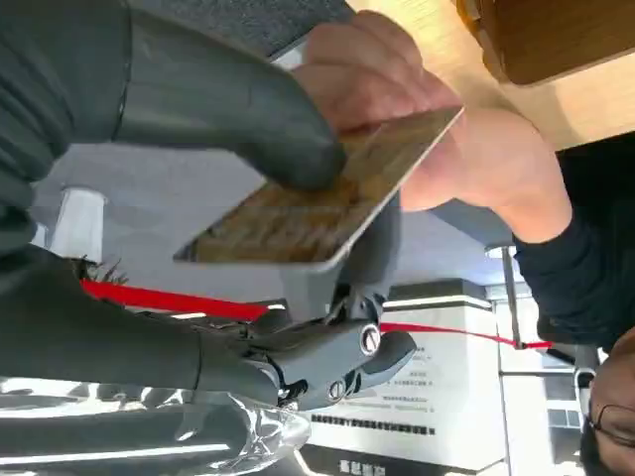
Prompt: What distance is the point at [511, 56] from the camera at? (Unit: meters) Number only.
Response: 0.195

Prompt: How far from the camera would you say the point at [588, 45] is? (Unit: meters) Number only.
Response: 0.174

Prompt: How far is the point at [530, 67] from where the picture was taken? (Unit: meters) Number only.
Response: 0.188

